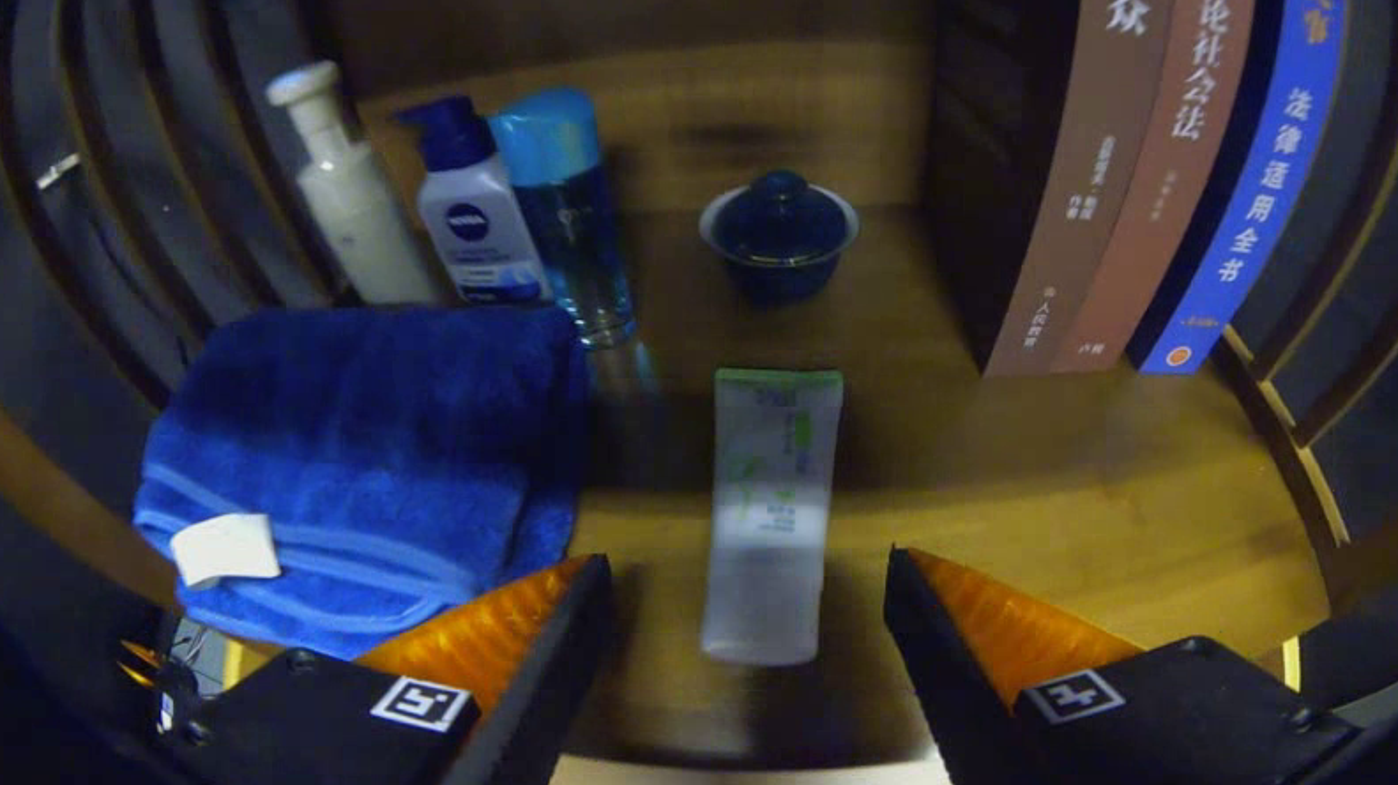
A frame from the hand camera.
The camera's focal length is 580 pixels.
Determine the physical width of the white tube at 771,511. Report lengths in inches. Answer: 1.7
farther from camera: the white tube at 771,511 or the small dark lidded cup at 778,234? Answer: small dark lidded cup
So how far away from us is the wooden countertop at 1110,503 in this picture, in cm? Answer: 19.2
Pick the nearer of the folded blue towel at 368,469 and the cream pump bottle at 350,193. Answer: folded blue towel
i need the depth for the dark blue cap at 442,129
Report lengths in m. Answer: 0.220
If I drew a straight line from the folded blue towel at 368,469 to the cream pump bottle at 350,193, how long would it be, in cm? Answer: 15.2
